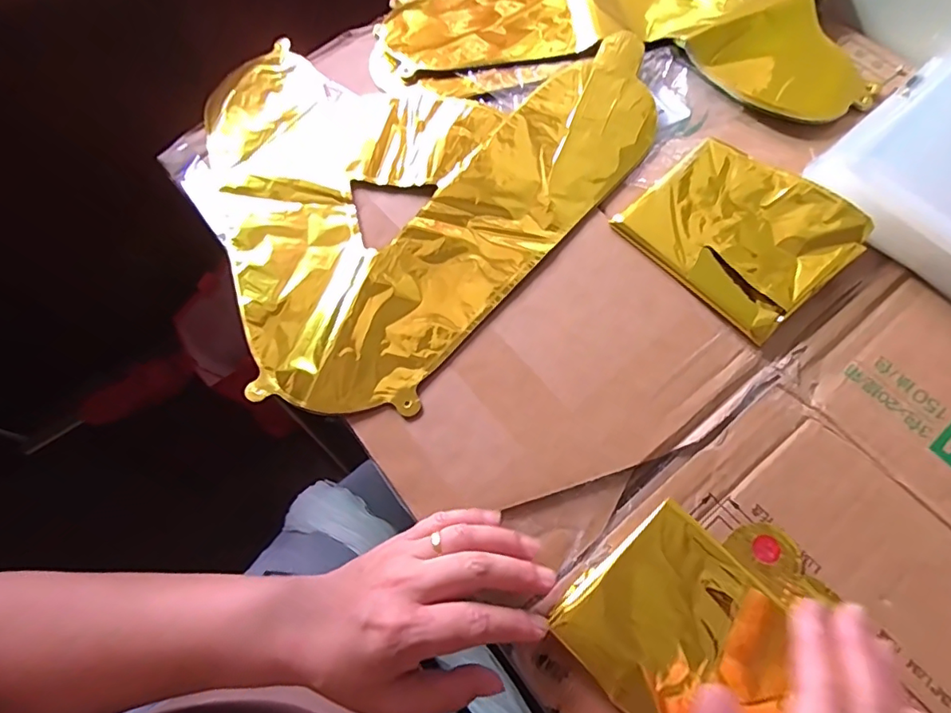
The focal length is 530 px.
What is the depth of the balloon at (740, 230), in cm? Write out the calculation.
Edges: (672, 168), (820, 289)
Actual size ~ 14.0 cm
Apparent size = sqrt((820 - 672)**2 + (289 - 168)**2) = 191 px
Depth = focal length * actual size / apparent size = 530 * 14.0 / 191 = 38.8 cm
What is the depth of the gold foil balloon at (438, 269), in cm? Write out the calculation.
Edges: (186, 174), (630, 171)
Actual size ~ 34.9 cm
Apparent size = sqrt((630 - 186)**2 + (174 - 171)**2) = 444 px
Depth = focal length * actual size / apparent size = 530 * 34.9 / 444 = 41.7 cm
